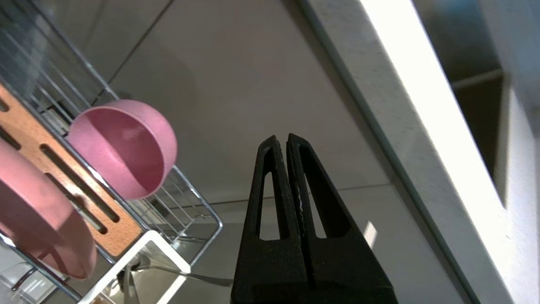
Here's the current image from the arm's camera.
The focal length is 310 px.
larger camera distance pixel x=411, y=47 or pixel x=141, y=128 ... Pixel x=141, y=128.
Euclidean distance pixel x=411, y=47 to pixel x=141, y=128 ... 0.339 meters.
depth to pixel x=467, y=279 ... 0.407 meters.
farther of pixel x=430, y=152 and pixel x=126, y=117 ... Pixel x=126, y=117.
